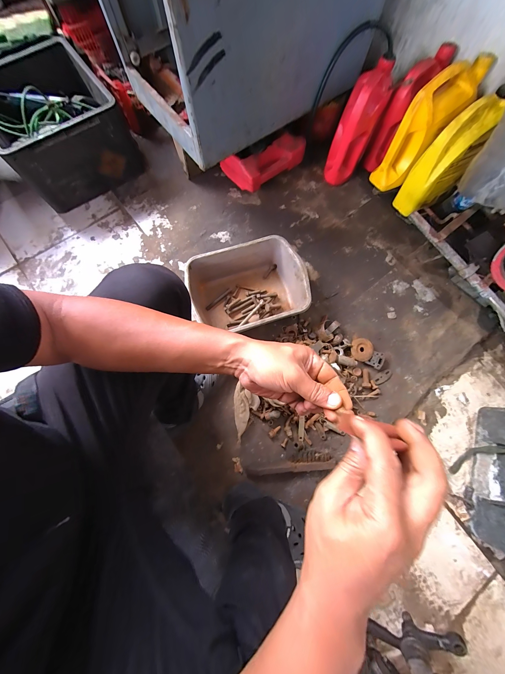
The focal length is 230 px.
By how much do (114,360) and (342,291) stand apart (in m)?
0.711

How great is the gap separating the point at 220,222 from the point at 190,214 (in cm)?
11.4

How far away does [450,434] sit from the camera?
674 mm

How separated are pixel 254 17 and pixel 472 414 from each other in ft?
3.595

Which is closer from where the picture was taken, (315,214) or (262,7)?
(262,7)

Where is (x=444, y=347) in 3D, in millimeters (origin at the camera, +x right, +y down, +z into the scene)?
(593, 33, 711)

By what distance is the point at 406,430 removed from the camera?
0.635 feet

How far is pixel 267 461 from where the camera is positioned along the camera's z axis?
63.5cm

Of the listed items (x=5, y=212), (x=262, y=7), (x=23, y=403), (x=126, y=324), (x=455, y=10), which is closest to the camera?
(x=126, y=324)

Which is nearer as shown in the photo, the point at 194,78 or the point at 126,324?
the point at 126,324

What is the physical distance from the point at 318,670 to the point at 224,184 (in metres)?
1.078

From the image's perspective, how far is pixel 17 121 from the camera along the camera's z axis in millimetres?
706

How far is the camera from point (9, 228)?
77.7 cm

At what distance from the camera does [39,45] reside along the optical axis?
0.676 m

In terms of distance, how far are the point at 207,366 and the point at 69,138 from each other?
2.796 ft

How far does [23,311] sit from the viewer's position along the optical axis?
0.211 metres

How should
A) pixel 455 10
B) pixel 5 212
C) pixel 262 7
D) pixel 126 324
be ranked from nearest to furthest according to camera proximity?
pixel 126 324 < pixel 262 7 < pixel 455 10 < pixel 5 212

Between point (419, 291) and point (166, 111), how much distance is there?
3.033 feet

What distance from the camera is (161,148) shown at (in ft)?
2.976

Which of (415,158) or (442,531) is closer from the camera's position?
(442,531)

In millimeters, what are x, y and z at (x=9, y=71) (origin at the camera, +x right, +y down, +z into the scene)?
(-714, -779, 693)

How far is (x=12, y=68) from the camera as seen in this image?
687mm

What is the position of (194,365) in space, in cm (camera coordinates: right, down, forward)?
(-6.9, 3.4, 27.4)
